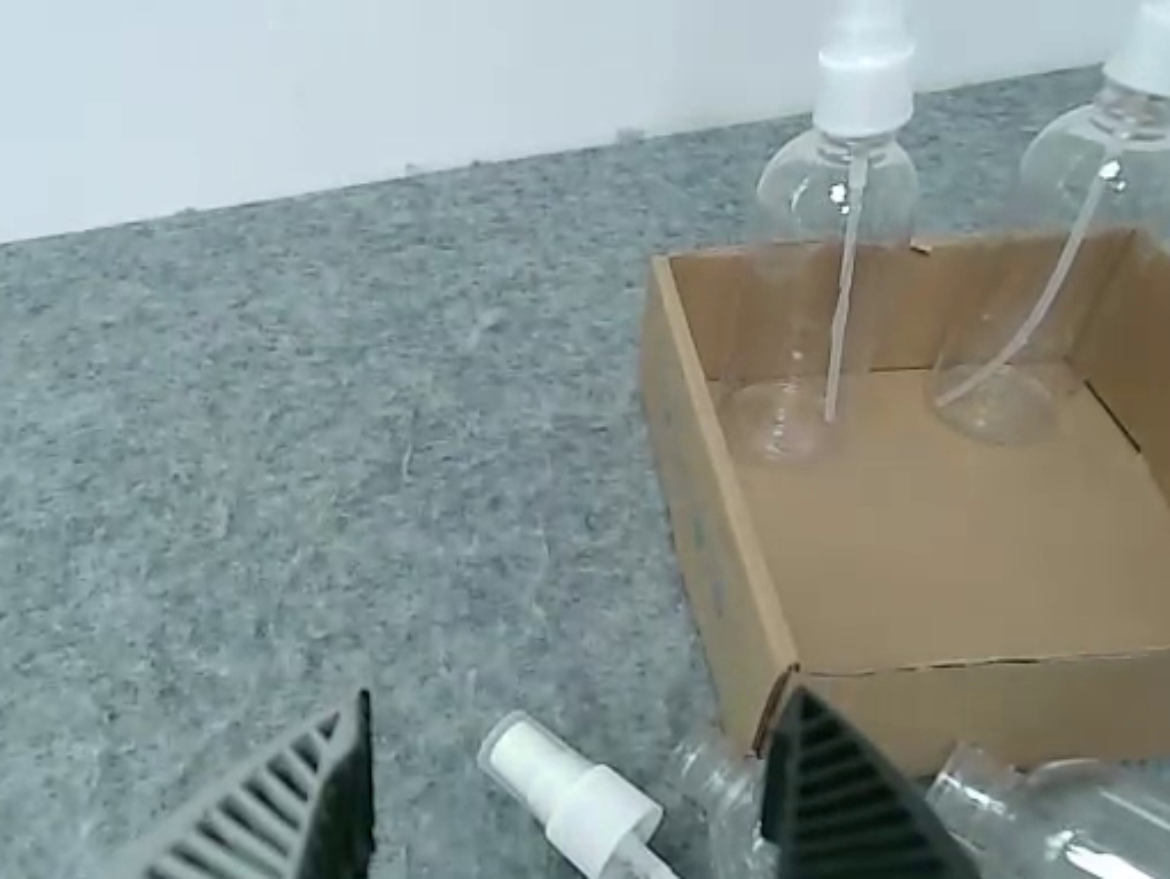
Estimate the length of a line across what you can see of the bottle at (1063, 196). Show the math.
Real size ≈ 3.4 cm
Endpoints: (1019, 172), (1130, 233)
Size in the image = sqrt((1130 - 1019)^2 + (233 - 172)^2) = 127 px
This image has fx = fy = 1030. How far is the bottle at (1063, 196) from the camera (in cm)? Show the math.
Distance from the camera = focal length * real size / size in the image = 1030 * 3.4 / 127 = 27.6 cm
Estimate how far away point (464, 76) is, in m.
0.429
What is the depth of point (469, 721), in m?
0.265
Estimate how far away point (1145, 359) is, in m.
0.312
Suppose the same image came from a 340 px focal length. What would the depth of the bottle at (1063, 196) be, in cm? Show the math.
Distance from the camera = focal length * real size / size in the image = 340 * 3.4 / 127 = 9.1 cm
